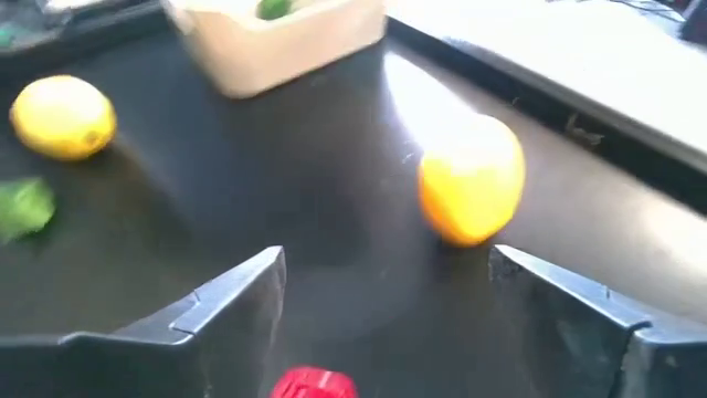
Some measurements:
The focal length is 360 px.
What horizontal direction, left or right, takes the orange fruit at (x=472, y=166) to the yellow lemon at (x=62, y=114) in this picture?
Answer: Left
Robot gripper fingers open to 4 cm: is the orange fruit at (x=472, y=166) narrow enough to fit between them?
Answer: No
